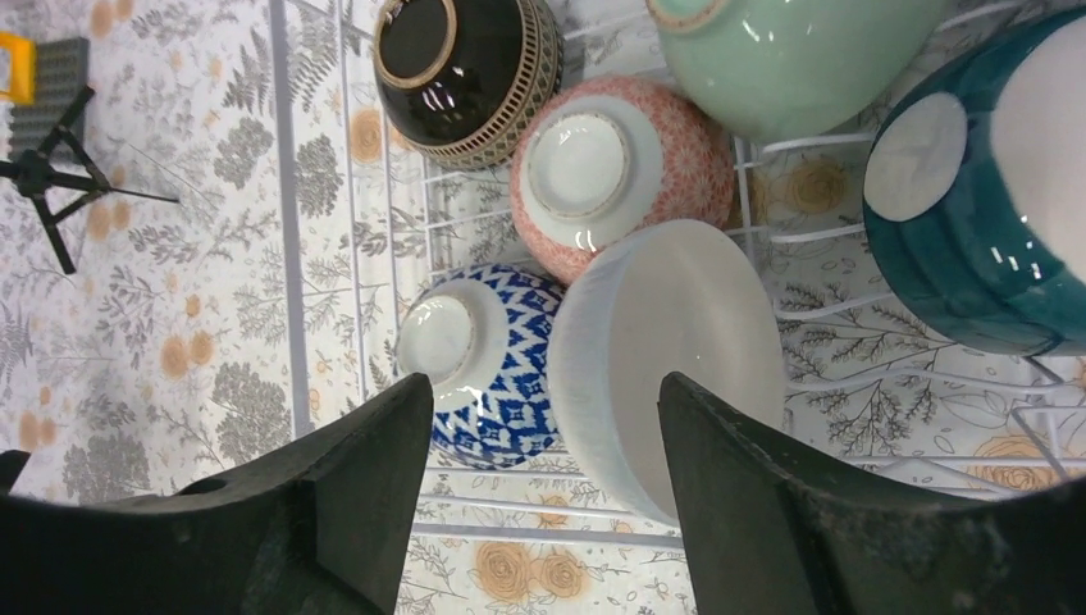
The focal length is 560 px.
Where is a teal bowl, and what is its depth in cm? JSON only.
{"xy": [975, 178], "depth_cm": 15.9}
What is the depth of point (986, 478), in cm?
24.9
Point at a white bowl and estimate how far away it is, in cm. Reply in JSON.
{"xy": [665, 310], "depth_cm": 20.0}
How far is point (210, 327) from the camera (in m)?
0.48
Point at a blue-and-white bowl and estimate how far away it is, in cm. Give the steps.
Location: (480, 320)
Edge pixels: (474, 466), (481, 265)
Size in the image = sqrt((481 - 474)^2 + (466 - 265)^2) = 201 px
Actual size: about 10.3 cm
Distance from the camera = focal length * actual size / size in the image = 560 * 10.3 / 201 = 28.7 cm
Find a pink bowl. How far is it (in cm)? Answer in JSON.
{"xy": [624, 167], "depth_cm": 23.2}
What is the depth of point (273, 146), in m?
0.45
